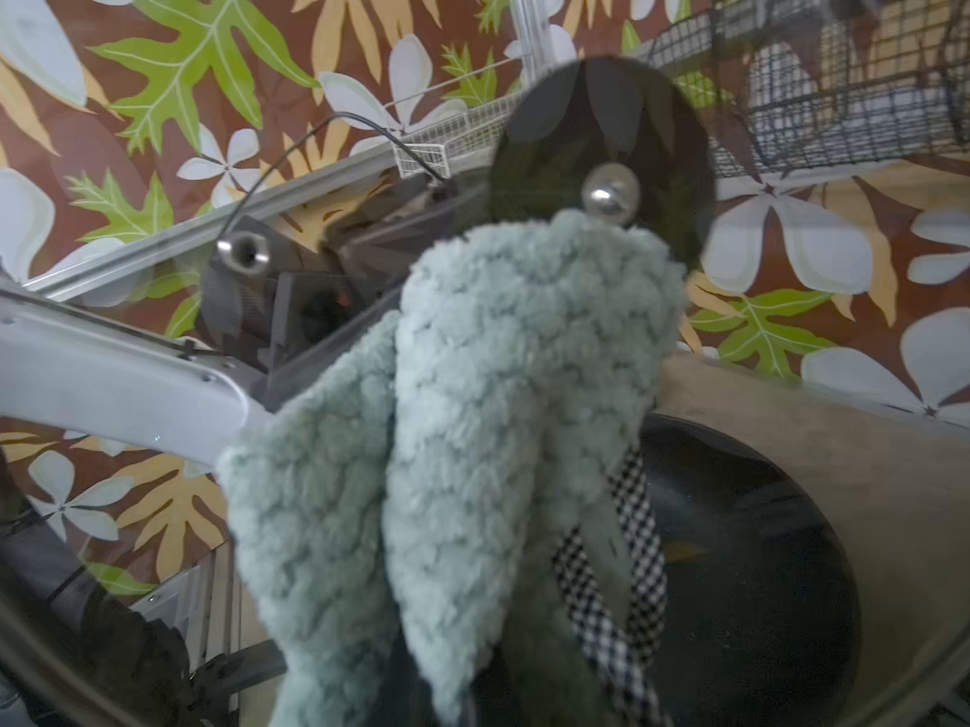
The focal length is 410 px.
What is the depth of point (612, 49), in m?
0.555
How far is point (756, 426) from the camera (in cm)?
47.7
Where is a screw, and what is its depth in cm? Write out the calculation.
Pixel: (611, 192)
Edges: (586, 180), (639, 203)
Apparent span = sqrt((639 - 586)^2 + (203 - 180)^2) = 58 px
Physical span: about 1.4 cm
Depth = focal length * physical span / apparent span = 410 * 1.4 / 58 = 9.9 cm
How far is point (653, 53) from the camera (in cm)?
49.0
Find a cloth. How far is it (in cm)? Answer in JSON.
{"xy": [459, 428], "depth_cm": 6.5}
